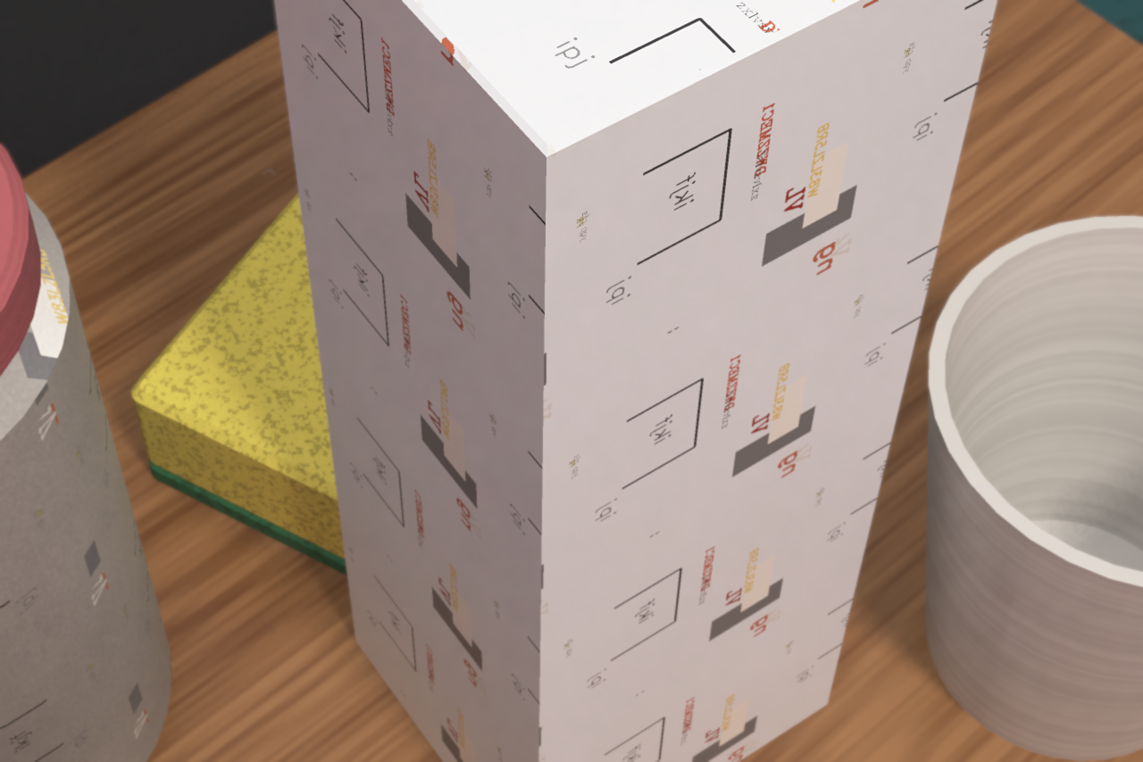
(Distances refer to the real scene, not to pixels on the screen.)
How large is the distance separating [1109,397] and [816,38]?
201 millimetres

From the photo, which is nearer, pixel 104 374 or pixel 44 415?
pixel 44 415

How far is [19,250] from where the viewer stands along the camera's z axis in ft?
1.066

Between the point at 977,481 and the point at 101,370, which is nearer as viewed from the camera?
the point at 977,481

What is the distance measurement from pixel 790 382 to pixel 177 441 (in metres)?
0.175

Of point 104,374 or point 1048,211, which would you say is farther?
point 1048,211

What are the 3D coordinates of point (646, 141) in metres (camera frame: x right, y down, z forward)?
(0.009, -0.029, 0.259)

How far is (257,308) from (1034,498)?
0.175 meters

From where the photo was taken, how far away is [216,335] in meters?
0.462

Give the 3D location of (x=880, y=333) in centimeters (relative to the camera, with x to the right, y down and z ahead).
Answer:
(4.9, -0.8, 33.6)

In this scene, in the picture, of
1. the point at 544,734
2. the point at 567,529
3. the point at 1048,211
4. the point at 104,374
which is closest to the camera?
the point at 567,529

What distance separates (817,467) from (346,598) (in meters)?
0.140

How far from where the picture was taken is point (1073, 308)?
0.425 m

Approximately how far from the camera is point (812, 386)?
335 millimetres

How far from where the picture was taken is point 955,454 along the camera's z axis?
1.242 ft

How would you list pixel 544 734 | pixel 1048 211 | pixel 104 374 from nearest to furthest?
pixel 544 734
pixel 104 374
pixel 1048 211

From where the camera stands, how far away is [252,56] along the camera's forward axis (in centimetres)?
55.8

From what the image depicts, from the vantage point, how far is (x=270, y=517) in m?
0.461

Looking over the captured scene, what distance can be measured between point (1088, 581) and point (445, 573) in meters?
0.111

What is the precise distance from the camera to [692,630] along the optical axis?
0.375 metres

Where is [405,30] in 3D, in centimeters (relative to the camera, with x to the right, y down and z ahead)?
(-2.1, -4.4, 26.8)

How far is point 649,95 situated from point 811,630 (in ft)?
0.591

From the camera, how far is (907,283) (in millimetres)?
330
